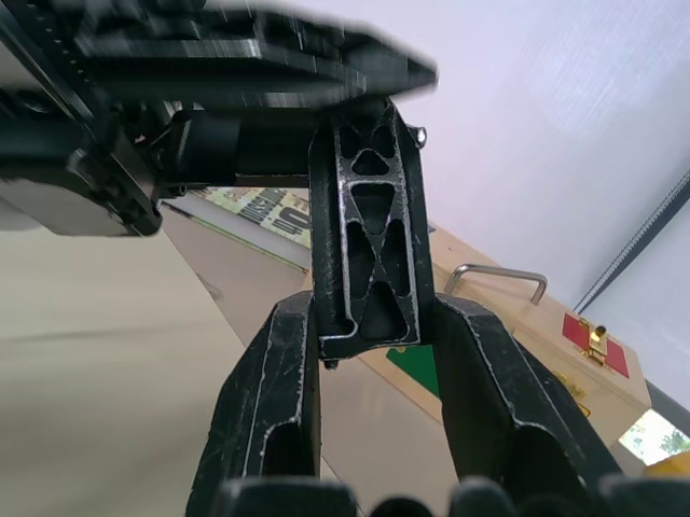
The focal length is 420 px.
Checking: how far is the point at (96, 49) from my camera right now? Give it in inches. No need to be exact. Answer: 3 inches
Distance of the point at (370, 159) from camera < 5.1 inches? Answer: yes
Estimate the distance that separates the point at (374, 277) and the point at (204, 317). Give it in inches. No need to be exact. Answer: 12 inches
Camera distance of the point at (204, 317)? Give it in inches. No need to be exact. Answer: 15 inches
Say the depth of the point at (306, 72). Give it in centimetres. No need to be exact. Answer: 8 centimetres
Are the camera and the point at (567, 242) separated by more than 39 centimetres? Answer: yes
